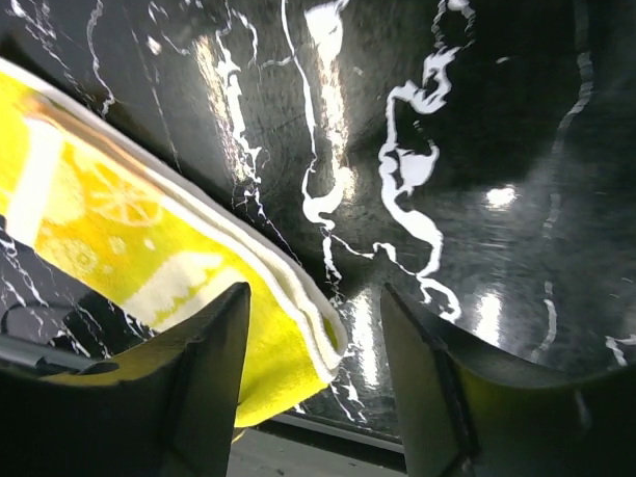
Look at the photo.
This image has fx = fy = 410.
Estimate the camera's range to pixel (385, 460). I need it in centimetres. 30.4
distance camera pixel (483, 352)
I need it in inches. 3.3
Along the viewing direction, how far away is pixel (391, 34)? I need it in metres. 0.140
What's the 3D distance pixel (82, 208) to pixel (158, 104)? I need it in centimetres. 8.7
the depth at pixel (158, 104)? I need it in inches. 7.6
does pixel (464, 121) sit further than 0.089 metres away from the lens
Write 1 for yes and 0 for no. 1
